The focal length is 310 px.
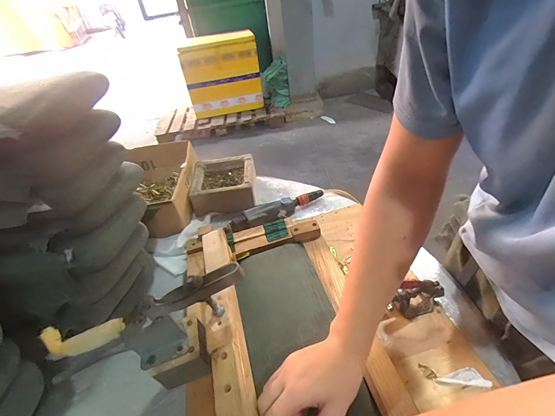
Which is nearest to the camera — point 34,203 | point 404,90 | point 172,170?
point 404,90

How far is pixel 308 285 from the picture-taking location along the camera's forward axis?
0.55m

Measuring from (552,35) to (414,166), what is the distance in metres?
0.17

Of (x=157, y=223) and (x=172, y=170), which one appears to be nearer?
(x=157, y=223)

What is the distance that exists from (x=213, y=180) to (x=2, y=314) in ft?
1.83

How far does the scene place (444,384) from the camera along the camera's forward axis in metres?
0.45

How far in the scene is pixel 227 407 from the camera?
0.35 meters

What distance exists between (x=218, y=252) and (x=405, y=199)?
1.112 ft

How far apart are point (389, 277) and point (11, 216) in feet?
1.69

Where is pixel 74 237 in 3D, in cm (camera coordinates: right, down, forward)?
(-31.6, 4.6, 48.5)

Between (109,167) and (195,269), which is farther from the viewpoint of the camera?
(195,269)

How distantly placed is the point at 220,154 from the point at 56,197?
239.3 cm

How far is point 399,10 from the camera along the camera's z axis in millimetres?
2372

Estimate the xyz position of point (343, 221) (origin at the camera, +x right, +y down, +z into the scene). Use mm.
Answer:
(155, 31, 734)

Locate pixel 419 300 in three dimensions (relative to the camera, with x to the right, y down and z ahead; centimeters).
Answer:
(24.8, 16.2, 54.5)

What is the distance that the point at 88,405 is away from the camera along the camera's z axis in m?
0.52

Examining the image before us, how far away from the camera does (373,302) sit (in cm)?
38.7

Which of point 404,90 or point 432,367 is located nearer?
point 404,90

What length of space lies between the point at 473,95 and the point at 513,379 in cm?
44.8

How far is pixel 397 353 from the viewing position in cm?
48.8

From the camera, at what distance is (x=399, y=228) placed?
37.5cm

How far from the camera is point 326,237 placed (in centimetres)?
70.2

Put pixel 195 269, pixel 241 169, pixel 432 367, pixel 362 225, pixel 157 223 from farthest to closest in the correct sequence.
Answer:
1. pixel 241 169
2. pixel 157 223
3. pixel 195 269
4. pixel 432 367
5. pixel 362 225
